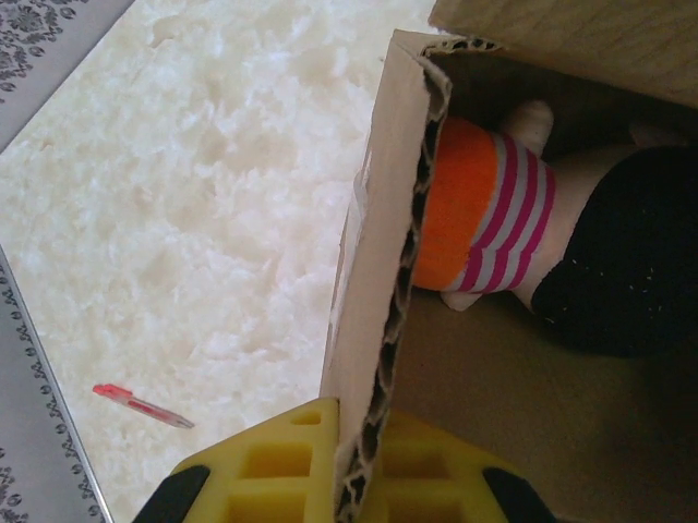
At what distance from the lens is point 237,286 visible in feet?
1.411

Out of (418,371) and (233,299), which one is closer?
(418,371)

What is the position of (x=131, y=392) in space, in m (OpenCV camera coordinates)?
(-0.241, 0.147, 0.489)

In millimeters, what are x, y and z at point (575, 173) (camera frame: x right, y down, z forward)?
(104, -41, 190)

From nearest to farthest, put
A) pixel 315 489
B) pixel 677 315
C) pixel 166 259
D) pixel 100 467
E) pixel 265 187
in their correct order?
pixel 315 489 < pixel 677 315 < pixel 265 187 < pixel 166 259 < pixel 100 467

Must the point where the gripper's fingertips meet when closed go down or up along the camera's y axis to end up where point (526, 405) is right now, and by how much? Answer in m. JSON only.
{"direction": "down", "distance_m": 0.030}

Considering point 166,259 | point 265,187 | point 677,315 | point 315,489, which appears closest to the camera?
point 315,489

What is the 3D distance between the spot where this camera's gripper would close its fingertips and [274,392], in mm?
342

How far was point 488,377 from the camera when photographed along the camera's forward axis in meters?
0.204

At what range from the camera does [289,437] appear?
7.3 cm

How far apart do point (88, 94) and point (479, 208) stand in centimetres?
51.1

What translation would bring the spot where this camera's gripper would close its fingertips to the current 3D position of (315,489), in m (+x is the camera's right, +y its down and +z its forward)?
(-0.004, -0.003, -0.035)

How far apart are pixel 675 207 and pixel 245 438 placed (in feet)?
0.621

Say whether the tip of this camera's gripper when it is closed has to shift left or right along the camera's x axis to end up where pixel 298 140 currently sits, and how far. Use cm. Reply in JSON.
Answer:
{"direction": "left", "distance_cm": 4.1}

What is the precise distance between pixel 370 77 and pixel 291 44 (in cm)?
8.8

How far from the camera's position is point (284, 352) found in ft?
1.351

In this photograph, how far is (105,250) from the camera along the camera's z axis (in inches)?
19.62

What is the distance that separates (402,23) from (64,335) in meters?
0.521

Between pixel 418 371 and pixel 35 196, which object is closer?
pixel 418 371

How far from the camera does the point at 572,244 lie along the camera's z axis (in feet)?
0.614

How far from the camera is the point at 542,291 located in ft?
0.656

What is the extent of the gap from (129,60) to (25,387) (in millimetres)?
459

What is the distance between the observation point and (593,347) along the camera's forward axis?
20.0cm

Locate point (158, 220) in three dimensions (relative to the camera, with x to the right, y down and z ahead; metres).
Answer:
(-0.199, -0.049, 0.466)

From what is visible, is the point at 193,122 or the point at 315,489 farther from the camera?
the point at 193,122

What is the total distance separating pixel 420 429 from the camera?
7.6cm
